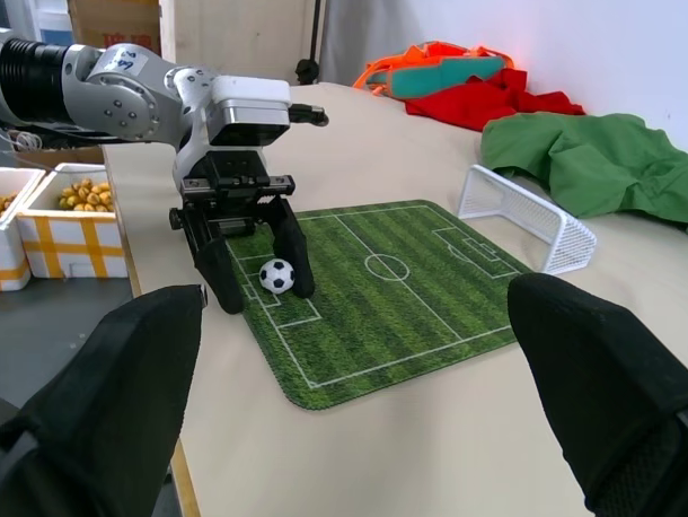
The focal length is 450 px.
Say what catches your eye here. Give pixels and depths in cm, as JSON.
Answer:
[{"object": "ball", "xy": [275, 275], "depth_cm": 28.9}, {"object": "goal", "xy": [527, 216], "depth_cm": 43.0}]

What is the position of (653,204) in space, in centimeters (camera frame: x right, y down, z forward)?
(34.4, -6.0, 48.9)

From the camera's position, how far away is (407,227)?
40.7cm

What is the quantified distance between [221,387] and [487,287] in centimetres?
21.0

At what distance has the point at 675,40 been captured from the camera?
692 millimetres

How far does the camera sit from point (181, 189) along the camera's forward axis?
0.289 metres

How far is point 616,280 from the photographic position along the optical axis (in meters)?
0.382

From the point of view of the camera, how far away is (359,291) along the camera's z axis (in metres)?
0.310

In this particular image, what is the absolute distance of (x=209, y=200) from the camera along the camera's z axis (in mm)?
295

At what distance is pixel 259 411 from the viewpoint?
0.217m

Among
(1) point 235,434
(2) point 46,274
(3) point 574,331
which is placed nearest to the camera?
(3) point 574,331

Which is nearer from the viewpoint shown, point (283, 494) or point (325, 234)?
point (283, 494)

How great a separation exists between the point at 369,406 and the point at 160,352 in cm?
16.7

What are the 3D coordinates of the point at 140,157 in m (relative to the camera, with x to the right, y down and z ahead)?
(-0.213, -0.106, 0.461)

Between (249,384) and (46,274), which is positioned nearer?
(249,384)

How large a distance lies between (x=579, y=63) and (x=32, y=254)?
1.477m

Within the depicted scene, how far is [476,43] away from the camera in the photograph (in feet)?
3.384

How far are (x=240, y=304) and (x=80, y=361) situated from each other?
0.203 meters
